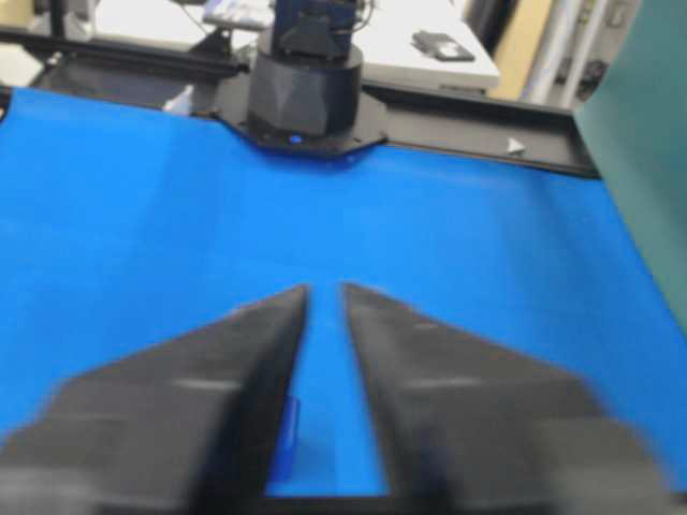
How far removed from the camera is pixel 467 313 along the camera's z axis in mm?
138

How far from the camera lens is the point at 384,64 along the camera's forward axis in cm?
113.5

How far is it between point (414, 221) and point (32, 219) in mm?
350

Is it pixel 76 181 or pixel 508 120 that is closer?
pixel 76 181

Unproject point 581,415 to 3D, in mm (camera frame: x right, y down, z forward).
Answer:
(31, 19, 89)

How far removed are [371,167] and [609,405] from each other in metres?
0.688

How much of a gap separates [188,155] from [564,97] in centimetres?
215.3

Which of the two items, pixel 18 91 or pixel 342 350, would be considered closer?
pixel 342 350

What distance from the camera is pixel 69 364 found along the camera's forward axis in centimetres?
9.7

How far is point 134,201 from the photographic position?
639 millimetres

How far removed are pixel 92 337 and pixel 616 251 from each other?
26.75 inches

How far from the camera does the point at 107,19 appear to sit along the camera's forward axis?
1.050 metres

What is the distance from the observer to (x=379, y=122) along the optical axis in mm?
809

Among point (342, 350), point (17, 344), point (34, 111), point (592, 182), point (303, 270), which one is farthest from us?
point (592, 182)

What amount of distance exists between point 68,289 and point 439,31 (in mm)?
988

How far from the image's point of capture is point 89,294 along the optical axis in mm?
535

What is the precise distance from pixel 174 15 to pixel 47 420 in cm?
113.6

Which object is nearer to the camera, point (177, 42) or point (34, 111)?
point (34, 111)

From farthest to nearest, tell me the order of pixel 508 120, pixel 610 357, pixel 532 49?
1. pixel 532 49
2. pixel 508 120
3. pixel 610 357

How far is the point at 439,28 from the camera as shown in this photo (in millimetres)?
1331

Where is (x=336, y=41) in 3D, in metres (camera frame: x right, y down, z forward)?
(-0.002, -0.238, 0.736)

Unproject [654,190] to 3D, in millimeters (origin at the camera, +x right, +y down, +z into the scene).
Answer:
(326, -79, 720)

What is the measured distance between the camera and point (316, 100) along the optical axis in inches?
29.33
